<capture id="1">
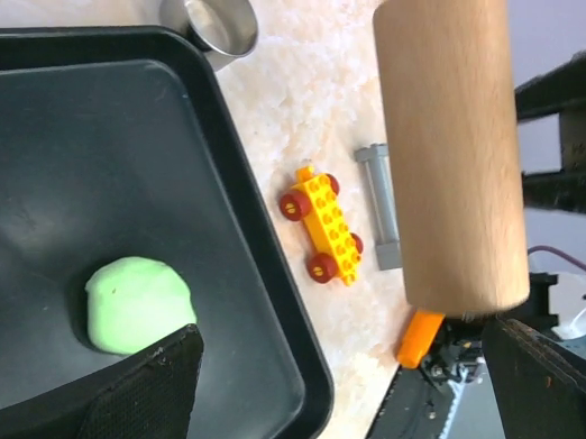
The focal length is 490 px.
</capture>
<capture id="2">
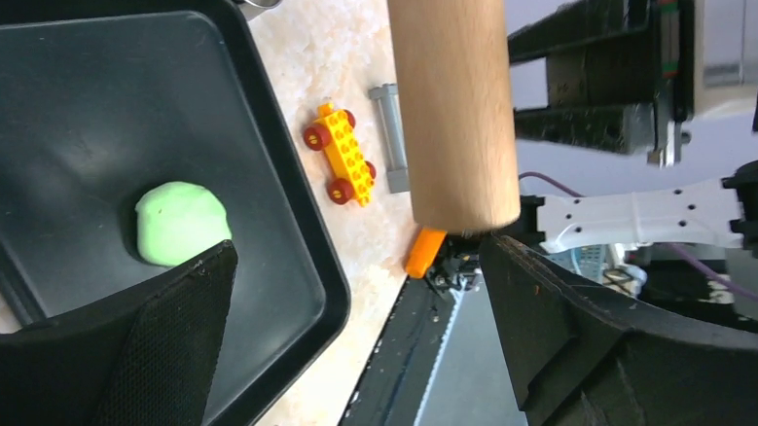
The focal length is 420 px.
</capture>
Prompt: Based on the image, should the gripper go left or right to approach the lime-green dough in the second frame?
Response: Left

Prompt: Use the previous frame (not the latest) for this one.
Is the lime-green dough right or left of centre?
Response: Left

